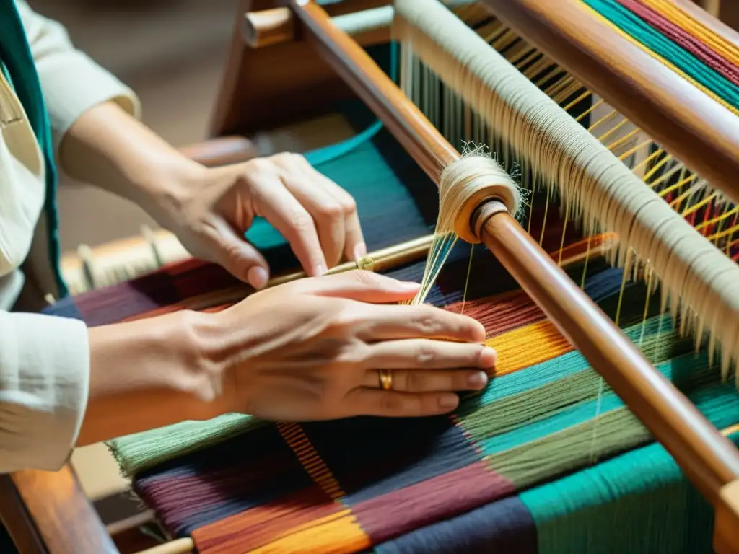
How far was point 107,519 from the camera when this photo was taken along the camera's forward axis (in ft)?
4.51

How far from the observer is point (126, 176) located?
0.99 meters

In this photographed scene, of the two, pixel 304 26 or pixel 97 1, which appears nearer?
pixel 304 26

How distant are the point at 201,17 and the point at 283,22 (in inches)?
70.8

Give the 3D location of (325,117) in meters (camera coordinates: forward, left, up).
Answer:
(1.33, 0.07, 0.25)

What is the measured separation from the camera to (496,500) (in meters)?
0.66

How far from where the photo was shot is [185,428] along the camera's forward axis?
2.49ft

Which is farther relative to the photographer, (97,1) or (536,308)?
(97,1)

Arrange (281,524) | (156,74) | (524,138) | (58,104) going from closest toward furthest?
(281,524) → (524,138) → (58,104) → (156,74)

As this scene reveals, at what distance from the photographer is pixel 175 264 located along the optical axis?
965mm

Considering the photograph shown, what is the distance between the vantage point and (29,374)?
0.65m

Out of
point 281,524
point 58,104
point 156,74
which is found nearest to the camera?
point 281,524

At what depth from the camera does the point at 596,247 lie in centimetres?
88

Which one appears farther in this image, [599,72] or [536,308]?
[536,308]

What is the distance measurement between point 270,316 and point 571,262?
0.34 metres

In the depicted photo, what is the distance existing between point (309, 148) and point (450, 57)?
0.42 m

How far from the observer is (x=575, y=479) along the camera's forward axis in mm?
665

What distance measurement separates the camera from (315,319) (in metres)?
0.71

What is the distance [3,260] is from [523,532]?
0.61 meters

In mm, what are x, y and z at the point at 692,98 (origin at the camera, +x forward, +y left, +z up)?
(621, -240, 133)

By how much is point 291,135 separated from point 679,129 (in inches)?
30.7

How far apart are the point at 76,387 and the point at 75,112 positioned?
50cm

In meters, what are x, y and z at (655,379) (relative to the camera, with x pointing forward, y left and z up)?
(0.57, -0.19, -0.07)
